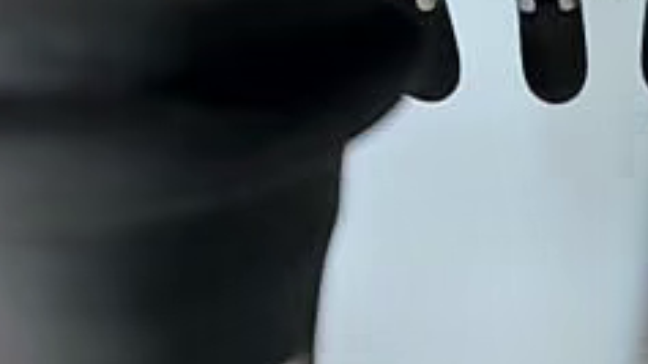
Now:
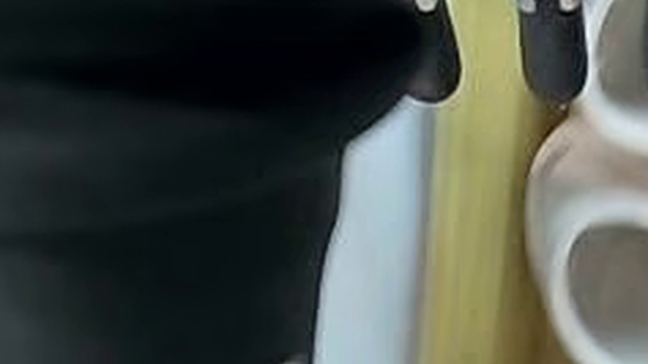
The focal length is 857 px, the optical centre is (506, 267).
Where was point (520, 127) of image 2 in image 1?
out of view
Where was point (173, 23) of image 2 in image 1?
on the gripper
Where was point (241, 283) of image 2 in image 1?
on the gripper
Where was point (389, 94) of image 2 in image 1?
on the gripper
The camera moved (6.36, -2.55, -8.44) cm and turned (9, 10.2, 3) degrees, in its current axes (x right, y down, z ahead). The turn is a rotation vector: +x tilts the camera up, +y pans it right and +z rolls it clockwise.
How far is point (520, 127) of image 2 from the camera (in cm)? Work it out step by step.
In image 1: out of view, so can't triangulate
Depth ≈ 45.2 cm
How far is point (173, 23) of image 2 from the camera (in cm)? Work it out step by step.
In image 1: it moves with the camera, so can't triangulate
Depth ≈ 5.3 cm
